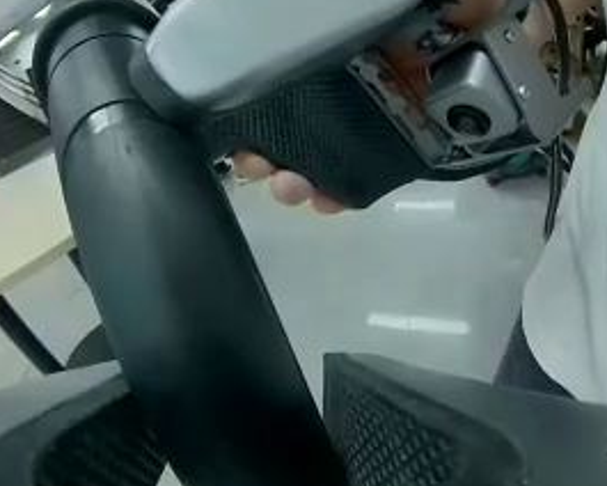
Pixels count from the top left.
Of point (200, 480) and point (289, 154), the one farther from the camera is point (289, 154).
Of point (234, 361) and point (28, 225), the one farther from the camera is point (28, 225).
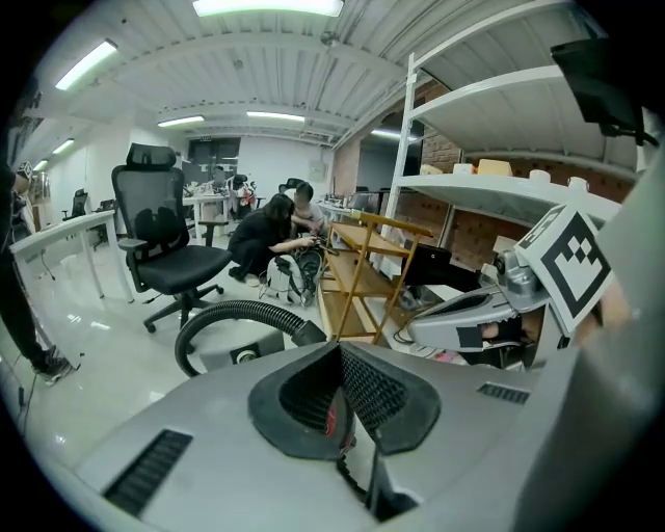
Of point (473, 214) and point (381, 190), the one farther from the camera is point (381, 190).
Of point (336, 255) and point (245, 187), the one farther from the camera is point (245, 187).
